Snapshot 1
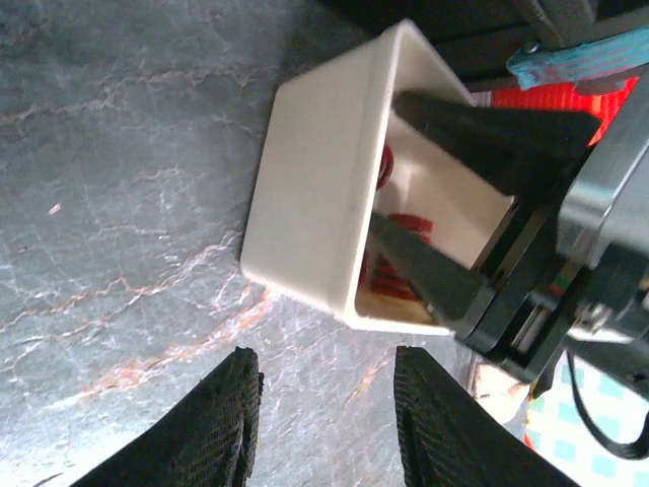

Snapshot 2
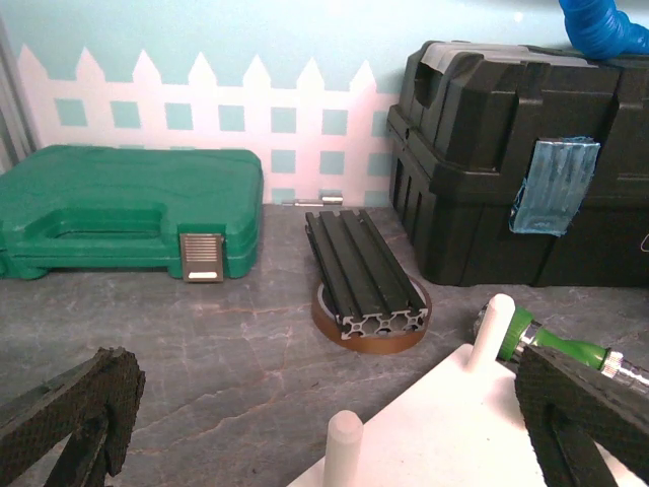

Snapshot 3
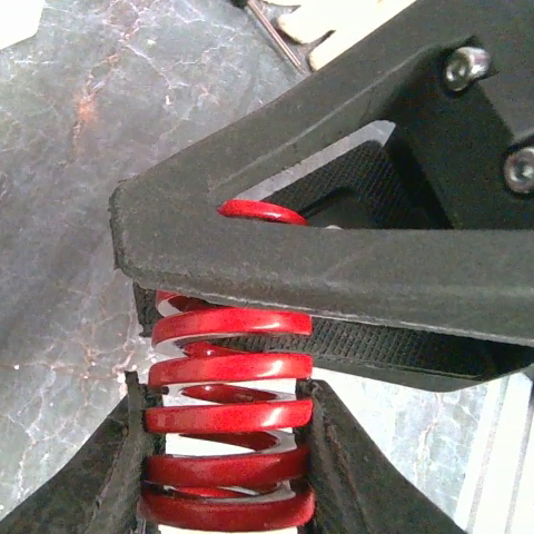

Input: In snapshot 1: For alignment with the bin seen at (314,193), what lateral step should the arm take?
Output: Measured sideways from the fingers, the position of the bin seen at (314,193) is 0.8 cm to the left.
